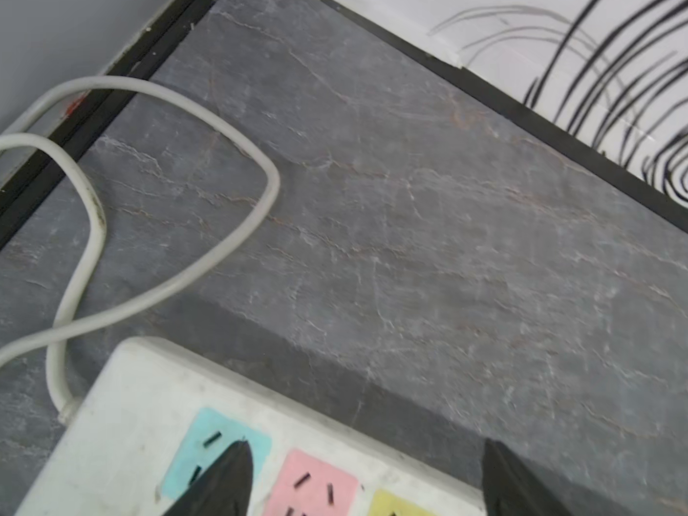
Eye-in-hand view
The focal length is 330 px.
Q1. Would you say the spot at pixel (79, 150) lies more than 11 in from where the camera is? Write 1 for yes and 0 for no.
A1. 0

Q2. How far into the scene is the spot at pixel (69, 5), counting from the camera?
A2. Around 8.8 in.

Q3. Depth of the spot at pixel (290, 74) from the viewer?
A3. Around 8.9 in.

